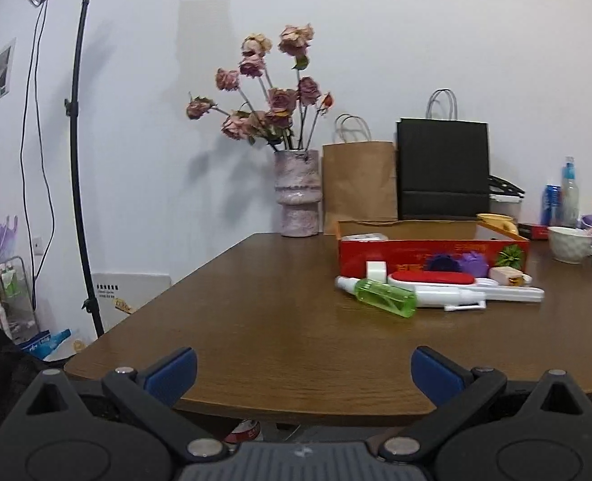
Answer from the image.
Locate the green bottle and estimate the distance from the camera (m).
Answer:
(385, 297), 0.400 metres
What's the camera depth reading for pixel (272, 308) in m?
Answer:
0.447 metres
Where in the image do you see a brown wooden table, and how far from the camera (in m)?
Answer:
(288, 326), 0.390 metres
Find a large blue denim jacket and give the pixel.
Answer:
large blue denim jacket not visible
